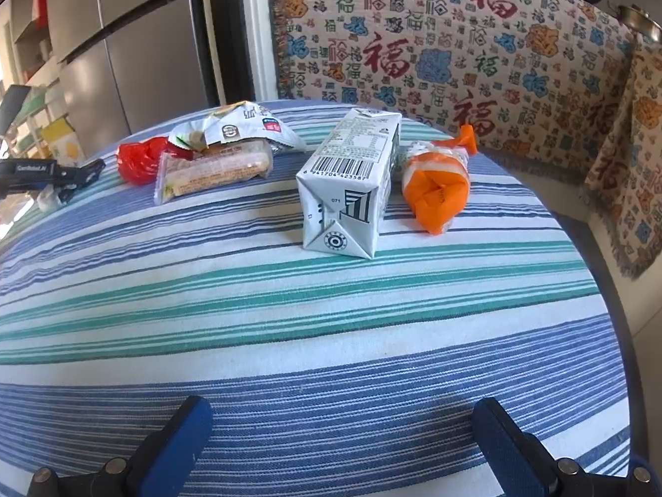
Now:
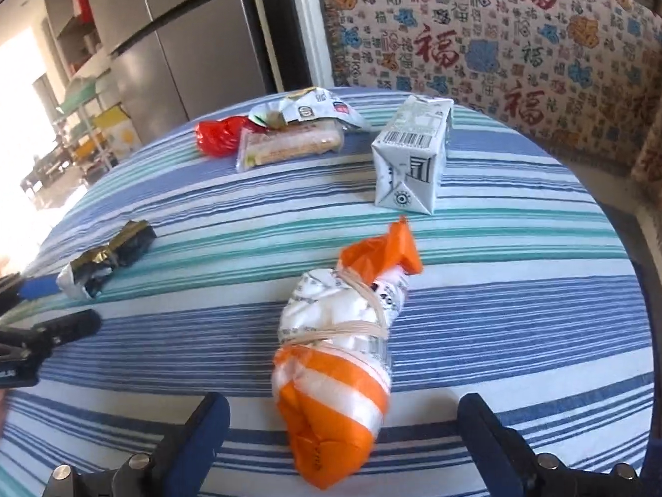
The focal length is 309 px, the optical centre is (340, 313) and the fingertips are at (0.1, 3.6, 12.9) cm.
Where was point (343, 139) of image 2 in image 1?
[273, 162]
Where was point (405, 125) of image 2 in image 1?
[341, 148]
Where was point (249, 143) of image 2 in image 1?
[168, 170]
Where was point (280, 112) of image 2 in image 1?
[202, 133]
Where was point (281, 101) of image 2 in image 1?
[205, 119]
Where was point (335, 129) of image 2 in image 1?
[263, 151]
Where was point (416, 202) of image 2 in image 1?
[353, 244]
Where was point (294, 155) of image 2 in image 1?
[216, 183]
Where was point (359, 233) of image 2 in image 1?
[282, 287]
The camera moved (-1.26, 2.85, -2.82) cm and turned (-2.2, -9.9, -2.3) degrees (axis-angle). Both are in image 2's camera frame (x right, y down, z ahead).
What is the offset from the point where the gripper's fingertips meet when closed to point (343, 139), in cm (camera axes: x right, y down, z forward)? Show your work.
Match in image 1: (273, 162)
Lens distortion: too large to triangulate
Depth ≈ 23.2 cm
Right of the camera ≈ 0.3 cm
Down from the camera ≈ -14.7 cm
Offset = (right, down, depth) − fingertips = (0.3, -14.7, 23.2) − (0.1, 3.6, 12.9) = (0.2, -18.3, 10.3) cm
If I closed now, would that point be between the fingertips? no
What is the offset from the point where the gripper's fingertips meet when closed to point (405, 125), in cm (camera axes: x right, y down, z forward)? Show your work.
Match in image 1: (341, 148)
Lens distortion: too large to triangulate
Depth ≈ 16.2 cm
Right of the camera ≈ 4.0 cm
Down from the camera ≈ -11.6 cm
Offset = (right, down, depth) − fingertips = (4.0, -11.6, 16.2) − (0.1, 3.6, 12.9) = (3.9, -15.2, 3.3) cm
If I closed now, would that point be between the fingertips? no
